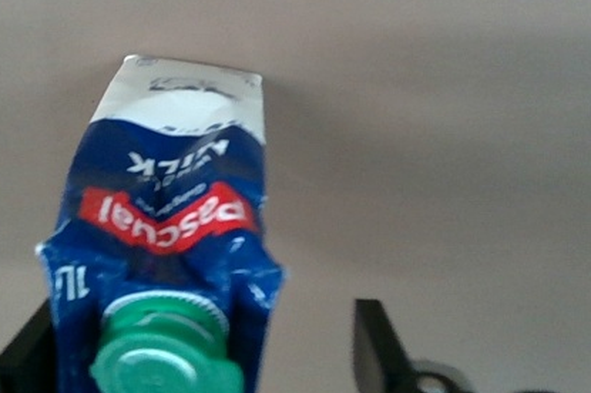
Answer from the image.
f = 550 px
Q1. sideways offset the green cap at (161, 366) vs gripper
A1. 0.4 inches left or so.

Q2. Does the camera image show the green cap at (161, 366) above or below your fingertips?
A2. In the camera image, the green cap at (161, 366) is below the fingertips.

